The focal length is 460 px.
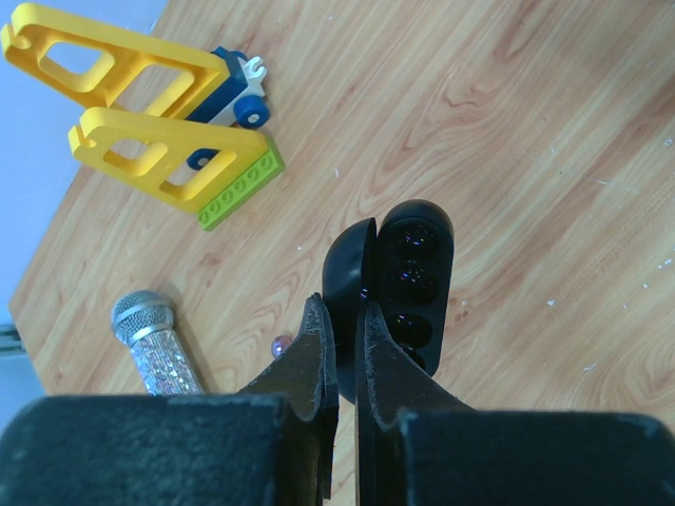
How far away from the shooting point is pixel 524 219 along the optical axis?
0.27 meters

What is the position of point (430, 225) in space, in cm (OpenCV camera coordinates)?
(2.8, -0.8, 13.6)

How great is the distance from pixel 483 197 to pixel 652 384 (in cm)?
13.6

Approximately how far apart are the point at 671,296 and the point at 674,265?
1.6 cm

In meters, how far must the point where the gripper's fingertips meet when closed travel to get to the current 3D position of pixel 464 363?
0.16

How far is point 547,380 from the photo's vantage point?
0.25 metres

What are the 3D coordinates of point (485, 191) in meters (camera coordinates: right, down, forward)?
(0.093, -0.039, 0.282)

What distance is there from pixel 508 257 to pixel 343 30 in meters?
0.22

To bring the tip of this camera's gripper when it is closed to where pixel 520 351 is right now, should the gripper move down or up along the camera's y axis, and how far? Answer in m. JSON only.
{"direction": "down", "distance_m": 0.039}

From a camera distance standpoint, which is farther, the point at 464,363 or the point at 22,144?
the point at 22,144

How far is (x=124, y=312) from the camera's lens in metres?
0.39

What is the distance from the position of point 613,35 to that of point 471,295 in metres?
0.17

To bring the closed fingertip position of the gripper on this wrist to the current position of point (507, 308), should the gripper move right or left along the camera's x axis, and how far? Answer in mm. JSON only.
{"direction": "right", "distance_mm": 98}

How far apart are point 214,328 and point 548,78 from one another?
0.32 meters

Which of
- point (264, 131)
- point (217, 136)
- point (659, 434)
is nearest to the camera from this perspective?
point (659, 434)

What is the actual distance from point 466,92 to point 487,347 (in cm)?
16.4

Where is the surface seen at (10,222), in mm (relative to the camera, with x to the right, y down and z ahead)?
(-374, -34, 530)

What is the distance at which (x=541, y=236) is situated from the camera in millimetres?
262

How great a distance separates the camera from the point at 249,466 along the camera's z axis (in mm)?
31

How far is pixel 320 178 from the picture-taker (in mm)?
351

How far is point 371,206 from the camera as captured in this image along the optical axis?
325 mm

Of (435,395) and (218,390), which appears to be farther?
(218,390)

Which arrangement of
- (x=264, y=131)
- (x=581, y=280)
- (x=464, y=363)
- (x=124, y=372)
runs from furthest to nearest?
(x=124, y=372) → (x=264, y=131) → (x=464, y=363) → (x=581, y=280)

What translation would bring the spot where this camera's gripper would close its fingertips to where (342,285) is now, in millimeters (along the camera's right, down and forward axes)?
(-2, -10, -19)

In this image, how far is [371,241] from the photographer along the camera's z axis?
5.30 inches

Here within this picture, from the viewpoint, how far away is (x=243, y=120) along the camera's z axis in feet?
1.22
